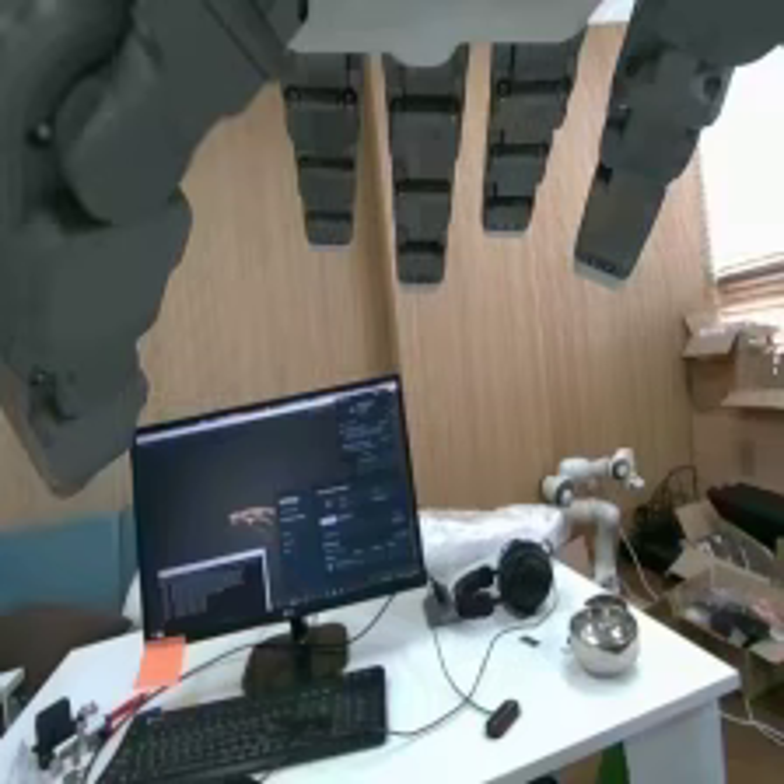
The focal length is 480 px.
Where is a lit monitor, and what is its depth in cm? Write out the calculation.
Location: (281, 516)
Edge pixels: (137, 531), (415, 494)
Size in pixels = √((415 - 137)² + (531 - 494)²) = 280 px
True size ≈ 53.3 cm
Distance from the camera = focal length · true size / size in pixels = 480 · 53.3 / 280 = 91.4 cm
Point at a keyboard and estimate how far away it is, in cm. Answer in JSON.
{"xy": [246, 726], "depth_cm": 76.6}
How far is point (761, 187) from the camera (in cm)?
271.2
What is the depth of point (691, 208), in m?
3.08
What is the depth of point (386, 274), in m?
2.60
